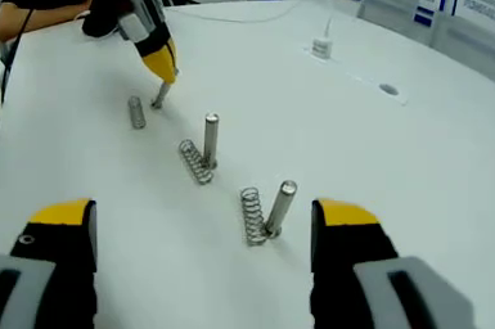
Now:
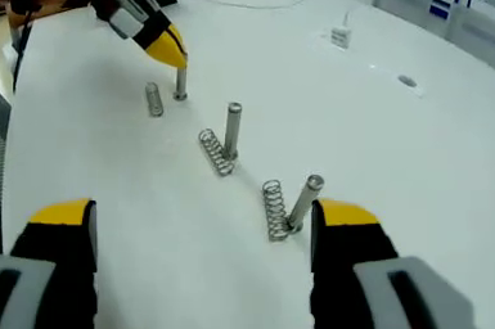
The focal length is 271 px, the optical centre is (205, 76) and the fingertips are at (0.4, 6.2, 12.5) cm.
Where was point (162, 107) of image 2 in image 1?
[144, 119]
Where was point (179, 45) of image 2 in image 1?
[173, 59]
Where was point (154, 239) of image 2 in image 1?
[138, 244]
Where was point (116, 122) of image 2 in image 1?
[100, 133]
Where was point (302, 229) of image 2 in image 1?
[281, 233]
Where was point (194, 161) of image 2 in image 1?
[175, 170]
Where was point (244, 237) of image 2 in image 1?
[224, 241]
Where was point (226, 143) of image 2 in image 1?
[205, 153]
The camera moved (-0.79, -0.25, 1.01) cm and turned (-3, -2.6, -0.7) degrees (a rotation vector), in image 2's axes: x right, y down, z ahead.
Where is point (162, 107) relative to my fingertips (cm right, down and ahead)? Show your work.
In image 1: (144, 119)
Lens distortion: small
Without the rotation = (144, 119) rotated by (3, 2.6, 0.7) degrees = (157, 104)
Parallax in x = 157 - 162 = -5 px, too small to triangulate
Depth by eye ~ 31.0 cm
Right of the camera = (x - centre x) * depth / focal length = (162 - 205) * 31.0 / 271 = -4.9 cm
Down from the camera = (y - centre y) * depth / focal length = (107 - 76) * 31.0 / 271 = 3.5 cm
From the fingertips = (right, down, depth) - fingertips = (-4.9, 3.5, 31.0) - (0.4, 6.2, 12.5) = (-5.3, -2.7, 18.5) cm
Between the fingers? no
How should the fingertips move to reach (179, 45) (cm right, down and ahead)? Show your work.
In image 1: (173, 59)
Lens distortion: small
Without the rotation = (173, 59) rotated by (3, 2.6, 0.7) degrees = (186, 44)
Parallax in x = 186 - 179 = 7 px, too small to triangulate
Depth by eye ~ 30.2 cm
Right of the camera = (x - centre x) * depth / focal length = (179 - 205) * 30.2 / 271 = -2.9 cm
Down from the camera = (y - centre y) * depth / focal length = (45 - 76) * 30.2 / 271 = -3.5 cm
From the fingertips = (right, down, depth) - fingertips = (-2.9, -3.5, 30.2) - (0.4, 6.2, 12.5) = (-3.3, -9.7, 17.7) cm
Between the fingers? no
